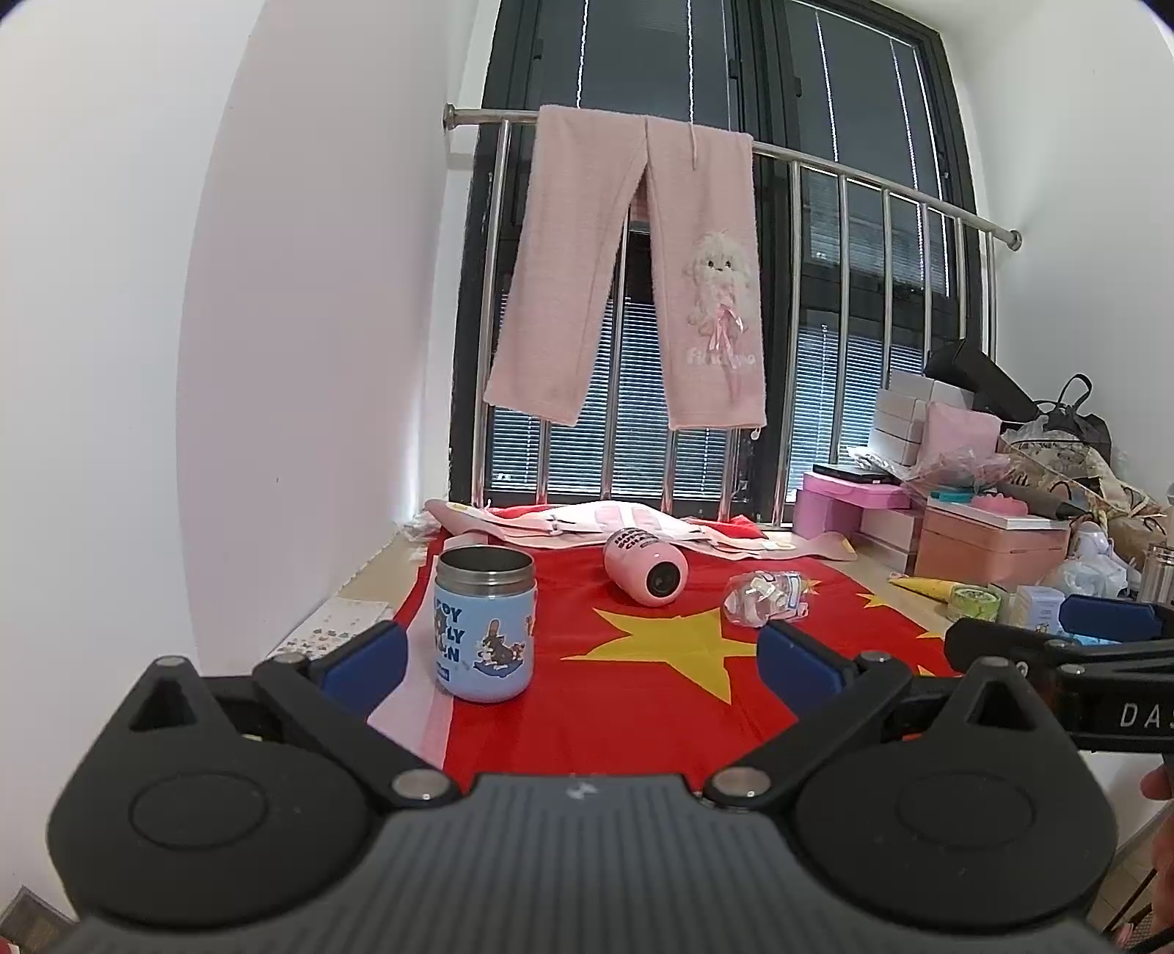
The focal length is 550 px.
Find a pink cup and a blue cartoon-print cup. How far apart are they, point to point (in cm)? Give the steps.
Pink cup: pixel (646, 567), depth ≈ 62.7 cm
Blue cartoon-print cup: pixel (485, 622), depth ≈ 38.2 cm
Offset across the image ≈ 14.3 cm
Depth offset = 62.7 − 38.2 = 24.5 cm
Distance = √(offset across the image² + depth offset²) = √(14.3² + 24.5²) = 28.4 cm
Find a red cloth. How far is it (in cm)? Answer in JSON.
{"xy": [661, 683], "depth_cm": 45.2}
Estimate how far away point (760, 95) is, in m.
1.07
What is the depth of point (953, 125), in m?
1.11
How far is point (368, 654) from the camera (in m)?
0.12
